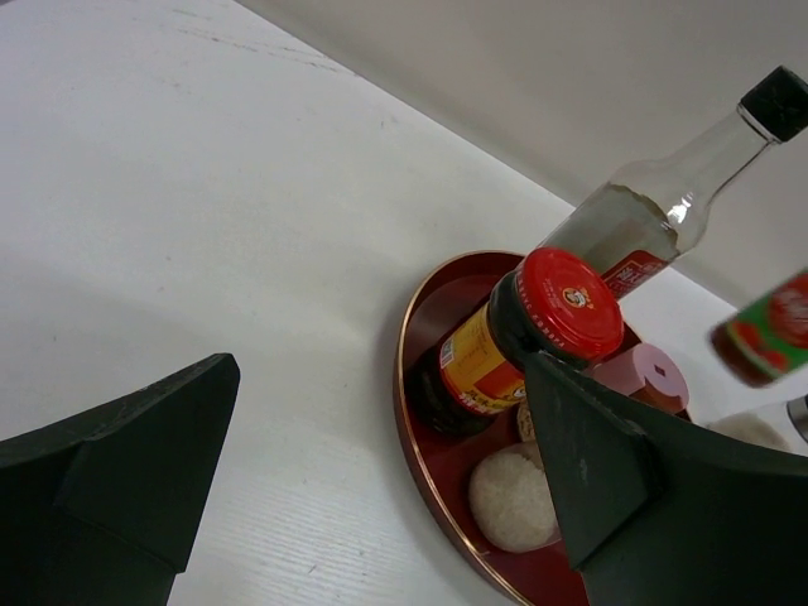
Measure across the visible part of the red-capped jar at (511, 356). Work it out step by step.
True size: about 13.8 cm
Endpoints: (433, 426), (599, 278)
Apparent size = sqrt((599 - 433)^2 + (426 - 278)^2) = 222 px
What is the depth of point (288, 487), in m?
0.273
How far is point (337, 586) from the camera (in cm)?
25.8
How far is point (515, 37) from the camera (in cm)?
52.3
